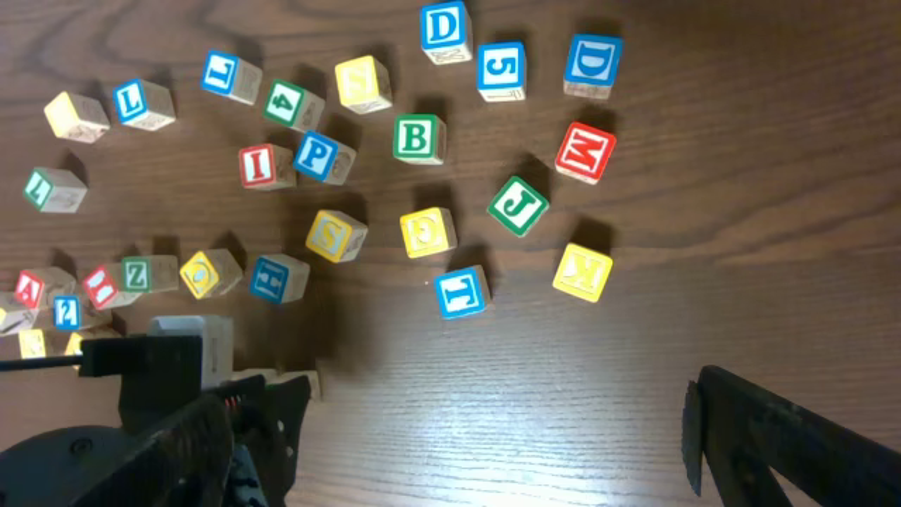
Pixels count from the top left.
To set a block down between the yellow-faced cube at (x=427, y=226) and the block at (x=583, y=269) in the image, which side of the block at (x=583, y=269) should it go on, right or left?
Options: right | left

left

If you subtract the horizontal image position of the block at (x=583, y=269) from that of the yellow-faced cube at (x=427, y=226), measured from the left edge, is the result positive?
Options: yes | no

no

